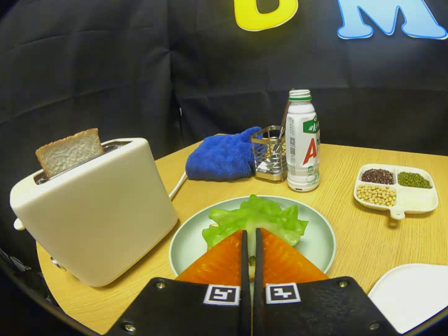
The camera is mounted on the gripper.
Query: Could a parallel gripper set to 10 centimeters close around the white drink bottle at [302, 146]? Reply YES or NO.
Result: YES
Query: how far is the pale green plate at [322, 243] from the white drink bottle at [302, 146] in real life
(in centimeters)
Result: 18.6
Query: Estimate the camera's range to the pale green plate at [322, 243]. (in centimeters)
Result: 21.3
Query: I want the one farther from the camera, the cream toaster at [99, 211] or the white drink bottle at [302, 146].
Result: white drink bottle
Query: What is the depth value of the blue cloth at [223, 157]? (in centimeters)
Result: 46.4
